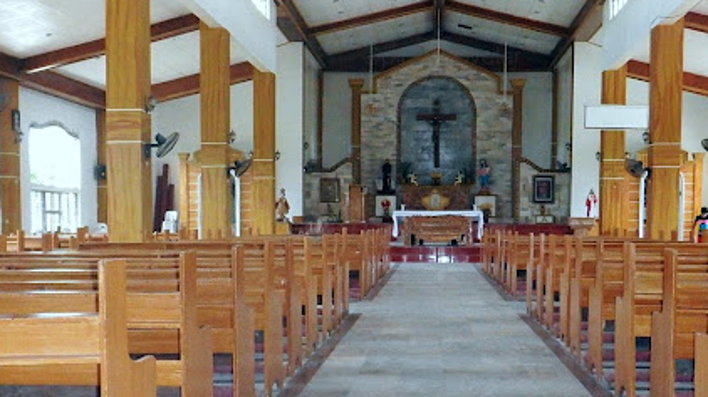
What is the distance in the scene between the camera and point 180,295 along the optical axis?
2617 mm

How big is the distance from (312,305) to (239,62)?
15206 mm

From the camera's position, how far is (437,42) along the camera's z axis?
76.0 feet

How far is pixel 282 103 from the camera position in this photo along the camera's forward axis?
20.0m

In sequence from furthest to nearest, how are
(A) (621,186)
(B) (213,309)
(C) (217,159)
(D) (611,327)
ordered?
1. (A) (621,186)
2. (C) (217,159)
3. (D) (611,327)
4. (B) (213,309)

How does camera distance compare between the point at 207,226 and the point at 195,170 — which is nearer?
the point at 207,226

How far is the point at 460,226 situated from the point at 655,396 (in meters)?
13.2

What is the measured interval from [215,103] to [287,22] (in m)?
5.87

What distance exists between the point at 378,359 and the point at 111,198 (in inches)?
189

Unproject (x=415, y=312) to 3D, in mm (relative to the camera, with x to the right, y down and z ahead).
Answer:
(588, 1088, 7266)

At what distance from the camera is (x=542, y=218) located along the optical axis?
68.9ft

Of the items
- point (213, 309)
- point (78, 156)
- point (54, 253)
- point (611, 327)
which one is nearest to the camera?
point (213, 309)

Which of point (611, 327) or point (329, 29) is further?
point (329, 29)

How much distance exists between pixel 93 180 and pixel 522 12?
1124 centimetres

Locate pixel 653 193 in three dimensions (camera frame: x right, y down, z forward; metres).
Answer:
(4.42, -0.07, 10.97)

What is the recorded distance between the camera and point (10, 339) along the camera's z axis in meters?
1.78

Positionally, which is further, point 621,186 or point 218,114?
point 621,186

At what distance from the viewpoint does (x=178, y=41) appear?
1612 cm

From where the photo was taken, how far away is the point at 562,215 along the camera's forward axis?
2121cm

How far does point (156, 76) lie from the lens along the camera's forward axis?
19047 mm

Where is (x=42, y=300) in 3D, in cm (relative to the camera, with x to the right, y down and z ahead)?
(-86, 28, 216)

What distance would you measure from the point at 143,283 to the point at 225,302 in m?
0.47

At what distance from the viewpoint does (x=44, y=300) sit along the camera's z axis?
2.15 metres
